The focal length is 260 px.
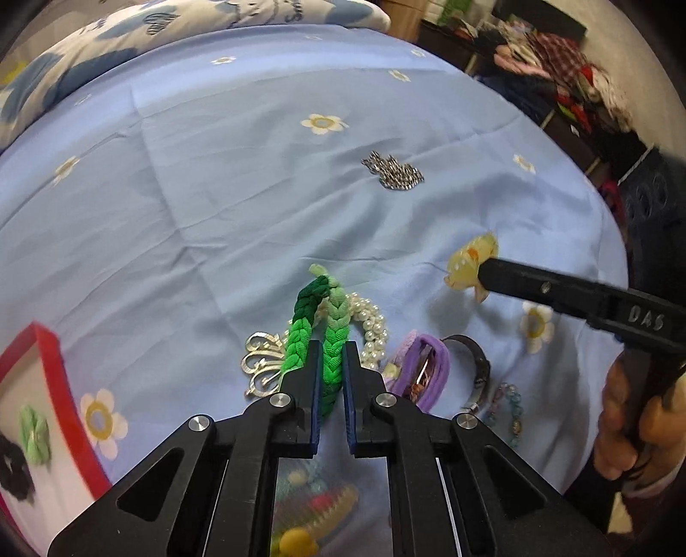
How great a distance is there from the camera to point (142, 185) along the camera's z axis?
179 millimetres

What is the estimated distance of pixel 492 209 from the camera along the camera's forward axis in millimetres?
233

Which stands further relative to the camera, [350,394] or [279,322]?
[279,322]

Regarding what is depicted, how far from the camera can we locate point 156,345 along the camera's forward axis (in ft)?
0.428

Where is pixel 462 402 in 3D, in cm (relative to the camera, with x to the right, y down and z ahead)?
(8.3, 7.6, 14.0)

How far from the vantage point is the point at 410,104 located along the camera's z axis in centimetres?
32.8

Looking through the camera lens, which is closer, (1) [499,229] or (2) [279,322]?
(2) [279,322]

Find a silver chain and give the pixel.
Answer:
(394, 173)

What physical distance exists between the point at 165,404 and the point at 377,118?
0.353 m

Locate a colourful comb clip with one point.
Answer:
(319,510)

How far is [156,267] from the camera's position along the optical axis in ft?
0.500

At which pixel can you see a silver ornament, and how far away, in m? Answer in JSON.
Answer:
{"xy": [260, 364], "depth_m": 0.137}

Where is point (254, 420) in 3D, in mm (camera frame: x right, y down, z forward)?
(-23, 41, 69)

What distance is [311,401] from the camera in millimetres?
83

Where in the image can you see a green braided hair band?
[315,300]

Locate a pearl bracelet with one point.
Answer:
(371, 326)

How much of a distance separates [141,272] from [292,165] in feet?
0.496

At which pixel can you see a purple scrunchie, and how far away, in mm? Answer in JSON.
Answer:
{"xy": [431, 364], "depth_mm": 129}

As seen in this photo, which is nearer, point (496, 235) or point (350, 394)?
point (350, 394)

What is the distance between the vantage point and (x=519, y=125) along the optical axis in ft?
1.318

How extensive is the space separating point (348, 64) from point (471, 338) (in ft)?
1.664

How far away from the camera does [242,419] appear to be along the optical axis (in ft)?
0.226
